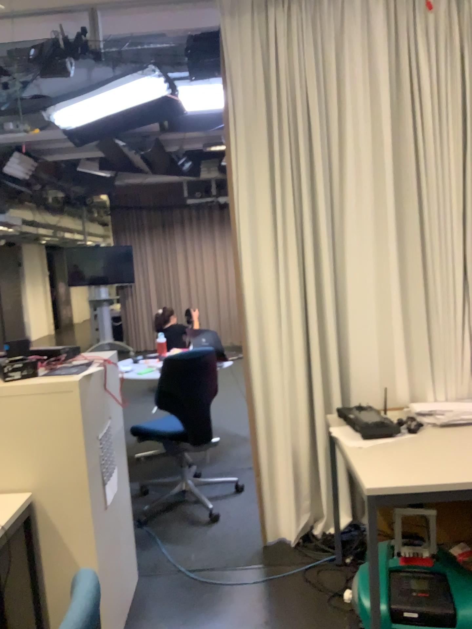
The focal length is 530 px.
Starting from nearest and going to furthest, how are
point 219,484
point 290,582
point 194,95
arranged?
point 290,582, point 219,484, point 194,95

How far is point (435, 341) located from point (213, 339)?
4.64 ft

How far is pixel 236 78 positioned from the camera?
8.22 ft

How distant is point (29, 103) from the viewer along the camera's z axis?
2775 millimetres

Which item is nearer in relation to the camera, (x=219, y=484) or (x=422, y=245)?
(x=422, y=245)

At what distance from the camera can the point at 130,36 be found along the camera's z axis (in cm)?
288

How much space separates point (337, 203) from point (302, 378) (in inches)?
34.9

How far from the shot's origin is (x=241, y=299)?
2607 mm

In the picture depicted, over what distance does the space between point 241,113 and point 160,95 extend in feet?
7.41

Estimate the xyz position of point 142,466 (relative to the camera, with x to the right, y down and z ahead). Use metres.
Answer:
(-0.67, 1.09, 3.74)

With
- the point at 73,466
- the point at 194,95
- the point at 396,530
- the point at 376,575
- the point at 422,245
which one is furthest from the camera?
the point at 194,95

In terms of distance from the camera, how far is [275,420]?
2.70 metres

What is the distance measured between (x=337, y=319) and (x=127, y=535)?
55.4 inches

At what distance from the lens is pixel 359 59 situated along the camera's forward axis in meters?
2.51

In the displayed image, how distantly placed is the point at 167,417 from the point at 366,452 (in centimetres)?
153

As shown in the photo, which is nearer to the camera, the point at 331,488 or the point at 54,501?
the point at 54,501

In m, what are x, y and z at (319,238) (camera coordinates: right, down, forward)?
(0.41, -0.37, 2.61)

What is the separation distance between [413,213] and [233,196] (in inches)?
35.0

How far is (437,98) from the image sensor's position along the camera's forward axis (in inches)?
98.3

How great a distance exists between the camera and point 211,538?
2824 mm

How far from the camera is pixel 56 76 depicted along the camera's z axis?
9.07 feet

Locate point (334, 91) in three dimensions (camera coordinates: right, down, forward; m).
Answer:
(0.47, -1.06, 2.53)

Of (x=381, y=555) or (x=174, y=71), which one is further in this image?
(x=174, y=71)
